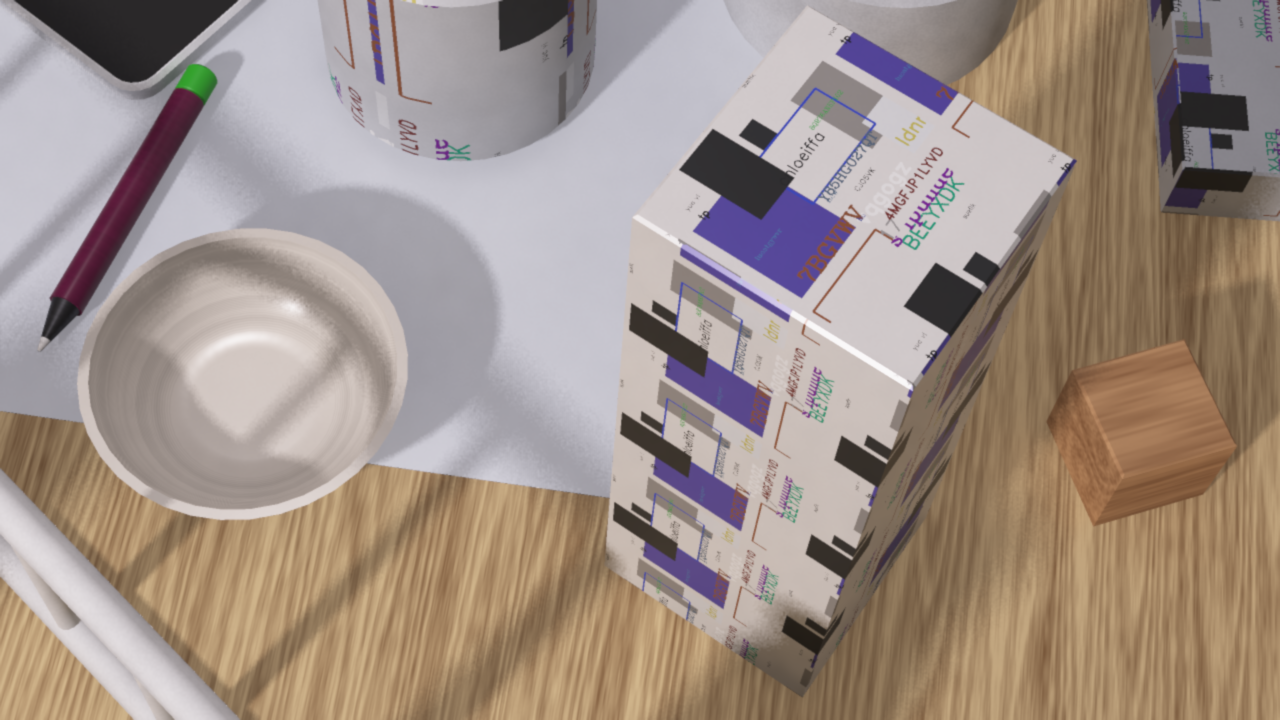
What's the depth to the cube at pixel <1140, 432>? [centimeters]
Its depth is about 58.1 cm.
Need depth of the bowl at pixel <242, 374> from the camera. [centimeters]
Approximately 61.1 cm.
Find the depth of the pen at pixel <128, 200>. [centimeters]
Its depth is about 62.9 cm.
what's the real distance the box at pixel <813, 338> to the cube at pixel <1140, 432>
[centimeters]
Around 19.7 cm.
Tell which is farther away: the point at <341, 436> or the point at <673, 304>.
It would be the point at <341, 436>.
How far from the camera would you say the point at <722, 144> is? [centimeters]
43.1 cm or so.
